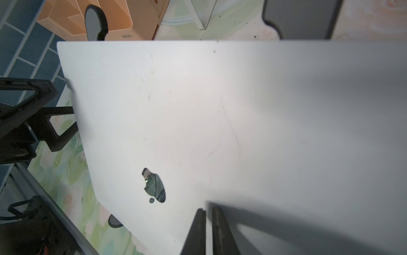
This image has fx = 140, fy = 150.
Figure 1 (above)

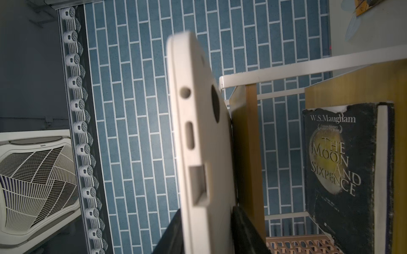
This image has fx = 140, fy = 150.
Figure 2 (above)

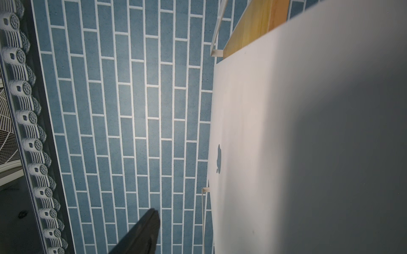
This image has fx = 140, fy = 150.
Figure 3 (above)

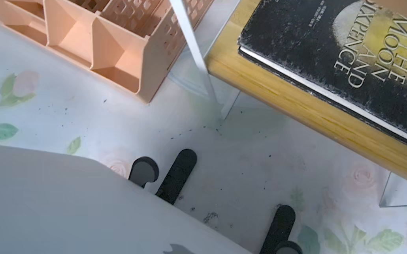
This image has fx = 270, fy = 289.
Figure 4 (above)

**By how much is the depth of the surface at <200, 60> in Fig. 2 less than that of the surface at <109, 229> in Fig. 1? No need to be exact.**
7 in

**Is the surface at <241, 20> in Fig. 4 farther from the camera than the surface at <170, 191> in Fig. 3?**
no

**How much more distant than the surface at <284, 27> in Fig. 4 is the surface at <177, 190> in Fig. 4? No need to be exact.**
6 in

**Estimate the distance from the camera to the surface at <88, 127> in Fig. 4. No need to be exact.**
19 in

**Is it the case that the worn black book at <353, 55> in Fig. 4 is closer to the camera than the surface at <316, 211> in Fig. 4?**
yes

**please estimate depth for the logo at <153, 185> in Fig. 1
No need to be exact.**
5 in

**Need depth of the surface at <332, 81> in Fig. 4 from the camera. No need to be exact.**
9 in

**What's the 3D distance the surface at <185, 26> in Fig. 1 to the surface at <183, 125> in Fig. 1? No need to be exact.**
10 in

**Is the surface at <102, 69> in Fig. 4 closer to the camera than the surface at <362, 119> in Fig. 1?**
no

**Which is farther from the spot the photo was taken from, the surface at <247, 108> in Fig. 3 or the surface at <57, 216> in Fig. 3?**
the surface at <57, 216> in Fig. 3

